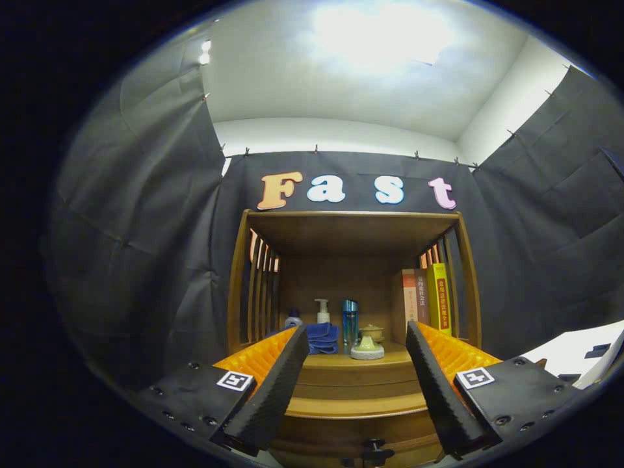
Estimate depth: pixel (x=485, y=299). No need to be exact. 80 cm
Depth reading at pixel (x=509, y=274)? No need to be exact. 73 cm
More than 50 cm between the camera and pixel (x=445, y=177)? yes
Please report how much more distance separates the camera from pixel (x=465, y=169) than from pixel (x=485, y=330). No need to be exact. 39 cm
Looking at this photo, what's the depth of pixel (x=429, y=172)? No need to be exact. 112 cm
